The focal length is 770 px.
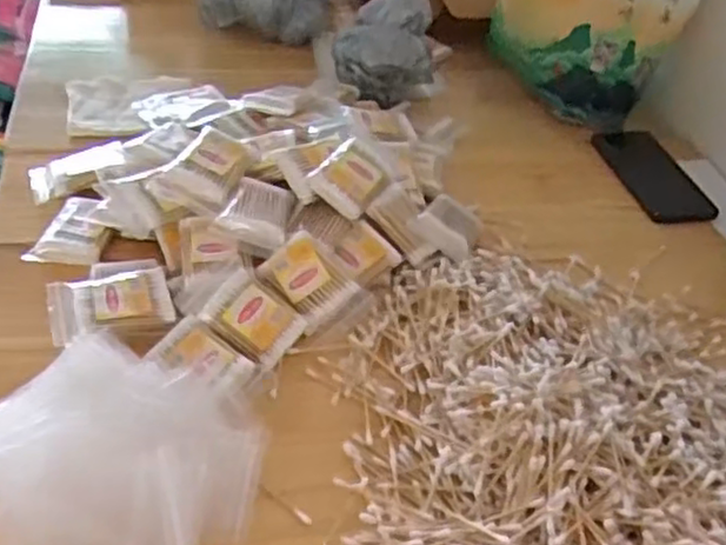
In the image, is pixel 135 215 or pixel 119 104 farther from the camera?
pixel 119 104

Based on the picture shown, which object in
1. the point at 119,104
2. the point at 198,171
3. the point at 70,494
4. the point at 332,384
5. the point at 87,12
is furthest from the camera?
the point at 87,12

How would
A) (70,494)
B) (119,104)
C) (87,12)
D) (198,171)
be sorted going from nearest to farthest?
(70,494) → (198,171) → (119,104) → (87,12)

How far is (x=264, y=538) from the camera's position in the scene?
490mm

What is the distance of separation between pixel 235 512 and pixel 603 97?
619mm

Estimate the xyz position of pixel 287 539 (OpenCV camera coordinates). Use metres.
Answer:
(-0.048, 0.169, 0.492)

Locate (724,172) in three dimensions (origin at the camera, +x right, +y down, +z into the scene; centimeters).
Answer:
(38.4, -10.6, 82.6)

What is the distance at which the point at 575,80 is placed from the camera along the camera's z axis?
2.827 feet

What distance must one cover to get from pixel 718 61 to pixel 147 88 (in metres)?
0.627

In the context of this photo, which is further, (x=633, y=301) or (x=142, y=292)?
(x=633, y=301)

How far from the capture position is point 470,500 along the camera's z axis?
20.35 inches

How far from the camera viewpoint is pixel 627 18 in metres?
0.826

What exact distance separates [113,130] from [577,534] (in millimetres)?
591

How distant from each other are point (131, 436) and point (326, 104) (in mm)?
404

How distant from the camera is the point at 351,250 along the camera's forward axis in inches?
25.69

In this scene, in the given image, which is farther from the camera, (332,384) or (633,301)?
(633,301)

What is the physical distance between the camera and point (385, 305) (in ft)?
2.092

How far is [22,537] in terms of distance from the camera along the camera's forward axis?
45.4 centimetres

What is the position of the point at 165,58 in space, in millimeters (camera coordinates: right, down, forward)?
(-341, -369, 1325)

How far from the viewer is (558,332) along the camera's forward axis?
600 millimetres

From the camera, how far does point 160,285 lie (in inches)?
24.04

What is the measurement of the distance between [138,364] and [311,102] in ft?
1.119

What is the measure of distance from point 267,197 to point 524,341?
0.799 feet
